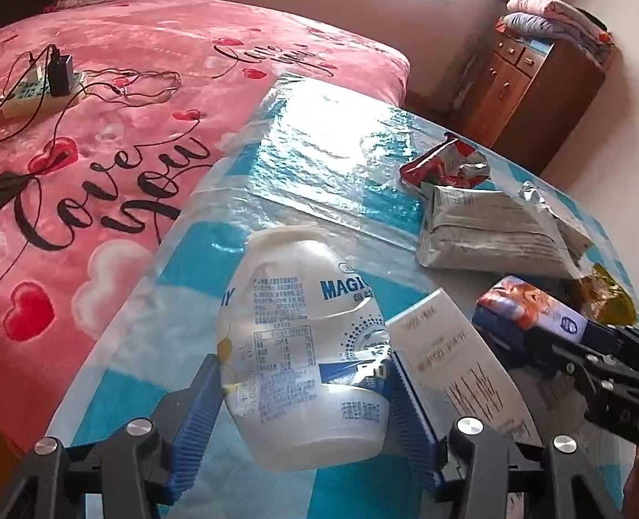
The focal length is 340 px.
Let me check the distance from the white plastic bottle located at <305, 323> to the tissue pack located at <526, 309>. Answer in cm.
15.5 centimeters
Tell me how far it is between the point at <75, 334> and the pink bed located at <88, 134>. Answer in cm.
33.8 centimeters
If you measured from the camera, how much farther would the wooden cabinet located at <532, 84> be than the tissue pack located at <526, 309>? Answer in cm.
96.6 centimeters
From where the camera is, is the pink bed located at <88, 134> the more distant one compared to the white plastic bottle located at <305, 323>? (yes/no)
yes
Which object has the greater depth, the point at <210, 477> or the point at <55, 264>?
the point at <55, 264>
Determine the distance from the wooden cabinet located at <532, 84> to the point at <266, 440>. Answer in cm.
166.2 centimeters
